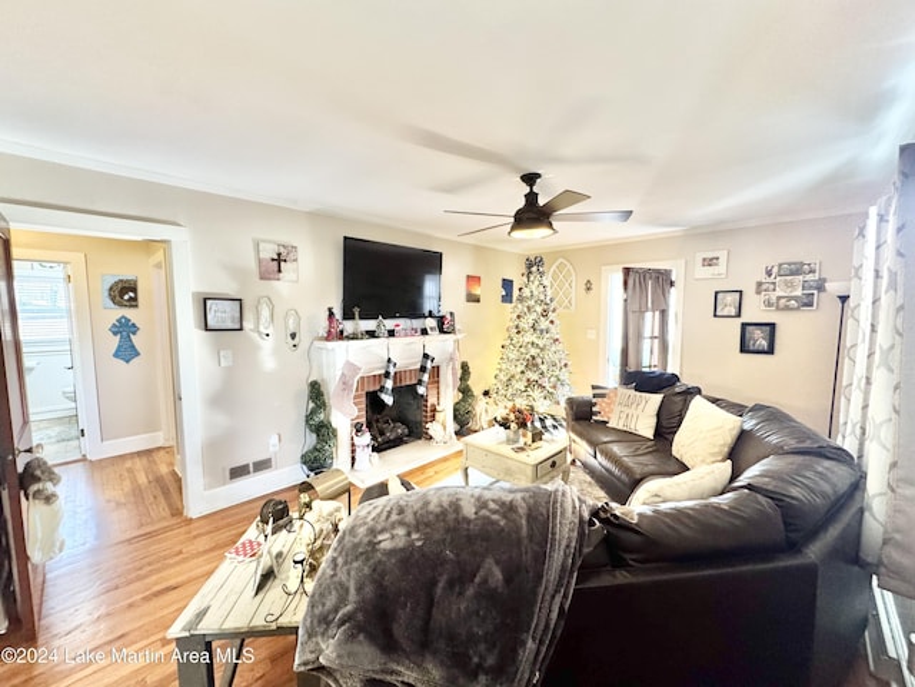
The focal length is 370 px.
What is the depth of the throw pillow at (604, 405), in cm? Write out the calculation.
Edge pixels: (604, 385), (604, 422)
Real span: about 34.4 cm
Span in pixels = 422 - 385 = 37 px
Depth = focal length * real span / span in pixels = 370 * 34.4 / 37 = 344.0 cm
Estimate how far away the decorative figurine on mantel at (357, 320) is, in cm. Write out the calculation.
Edge pixels: (356, 306), (360, 338)
Real span: about 30.2 cm
Span in pixels = sqrt((360 - 356)^2 + (338 - 306)^2) = 32 px
Depth = focal length * real span / span in pixels = 370 * 30.2 / 32 = 349.2 cm
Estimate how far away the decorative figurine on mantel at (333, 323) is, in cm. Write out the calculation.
Edge pixels: (332, 307), (331, 340)
Real span: about 29.3 cm
Span in pixels = sqrt((332 - 331)^2 + (340 - 307)^2) = 33 px
Depth = focal length * real span / span in pixels = 370 * 29.3 / 33 = 328.5 cm
